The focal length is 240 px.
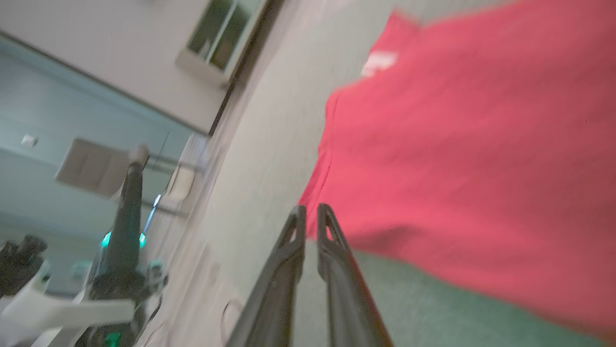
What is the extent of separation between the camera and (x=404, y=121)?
14.6 centimetres

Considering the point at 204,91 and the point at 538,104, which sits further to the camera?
the point at 204,91

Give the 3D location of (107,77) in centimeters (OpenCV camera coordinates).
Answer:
(-156.1, -89.6, 178.0)

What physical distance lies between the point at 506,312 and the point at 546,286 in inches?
1.23

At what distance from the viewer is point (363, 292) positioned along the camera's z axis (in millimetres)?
63

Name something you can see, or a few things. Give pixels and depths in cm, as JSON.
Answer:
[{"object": "garment", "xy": [457, 168], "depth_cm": 12.2}]

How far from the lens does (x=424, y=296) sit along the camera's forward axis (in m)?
0.143

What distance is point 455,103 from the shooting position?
126mm

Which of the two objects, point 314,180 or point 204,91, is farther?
point 204,91

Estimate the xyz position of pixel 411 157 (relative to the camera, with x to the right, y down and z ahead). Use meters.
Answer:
(0.062, -0.021, 0.143)

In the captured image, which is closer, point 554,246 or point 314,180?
point 554,246

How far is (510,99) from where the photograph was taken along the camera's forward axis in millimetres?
107

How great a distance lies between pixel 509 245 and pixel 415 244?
0.138ft

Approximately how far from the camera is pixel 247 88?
187.1 centimetres

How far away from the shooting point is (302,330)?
215 mm

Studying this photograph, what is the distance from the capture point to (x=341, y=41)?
12.56 inches

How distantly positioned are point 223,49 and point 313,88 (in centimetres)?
192.7

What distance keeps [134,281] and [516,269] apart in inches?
10.69
